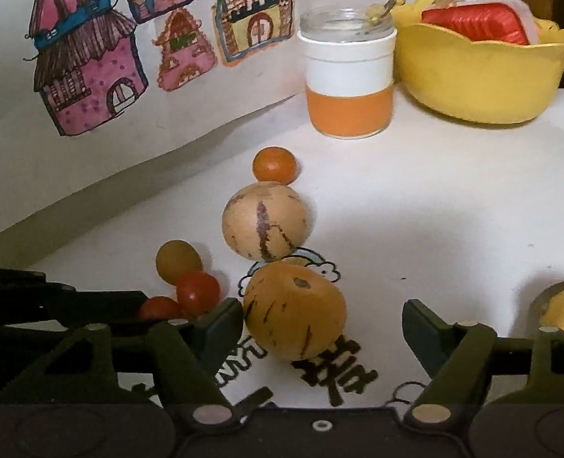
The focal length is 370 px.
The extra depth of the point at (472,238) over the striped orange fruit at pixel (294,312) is 71mm.
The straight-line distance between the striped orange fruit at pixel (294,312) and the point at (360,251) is 92mm.
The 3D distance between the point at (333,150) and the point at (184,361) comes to 262mm.
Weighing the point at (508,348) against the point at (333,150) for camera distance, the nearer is the point at (508,348).
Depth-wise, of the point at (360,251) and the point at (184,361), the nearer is the point at (184,361).
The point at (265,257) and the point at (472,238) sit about 130mm from each other.
